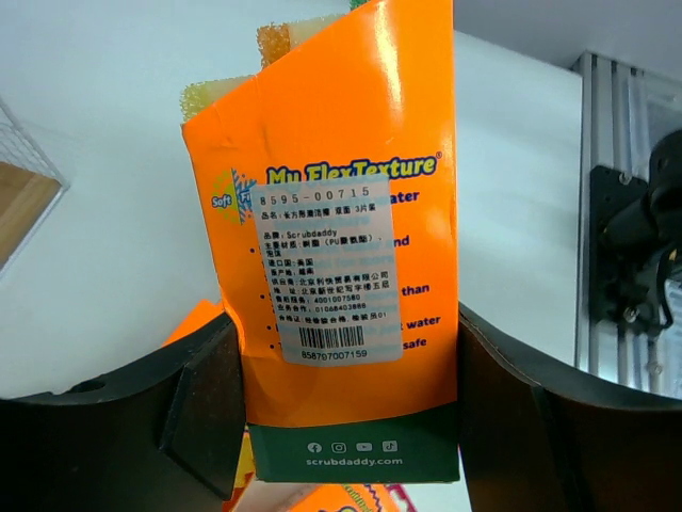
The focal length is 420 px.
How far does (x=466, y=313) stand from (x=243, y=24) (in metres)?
0.505

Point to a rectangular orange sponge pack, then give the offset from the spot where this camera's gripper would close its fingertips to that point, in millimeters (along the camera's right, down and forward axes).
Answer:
(341,267), offset (-2, -17, -44)

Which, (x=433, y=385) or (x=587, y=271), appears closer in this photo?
(x=433, y=385)

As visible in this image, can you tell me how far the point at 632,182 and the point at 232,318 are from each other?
0.531 meters

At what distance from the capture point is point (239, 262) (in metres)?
0.110

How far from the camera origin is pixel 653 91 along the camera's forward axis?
1.888 ft

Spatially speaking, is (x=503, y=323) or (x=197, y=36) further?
(x=197, y=36)

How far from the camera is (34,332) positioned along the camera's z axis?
318 millimetres

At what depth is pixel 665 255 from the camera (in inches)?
15.87

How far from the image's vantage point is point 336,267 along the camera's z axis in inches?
4.14

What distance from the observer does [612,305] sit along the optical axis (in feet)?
1.346

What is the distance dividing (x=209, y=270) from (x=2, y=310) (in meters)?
0.157

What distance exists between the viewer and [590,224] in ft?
1.487

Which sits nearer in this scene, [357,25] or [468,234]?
[357,25]

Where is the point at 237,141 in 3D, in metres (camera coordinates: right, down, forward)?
(-0.026, -0.028, 0.100)

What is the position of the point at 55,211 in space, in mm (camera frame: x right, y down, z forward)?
(-255, -39, 361)

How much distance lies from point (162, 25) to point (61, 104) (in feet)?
0.499

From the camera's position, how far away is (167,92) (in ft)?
1.430
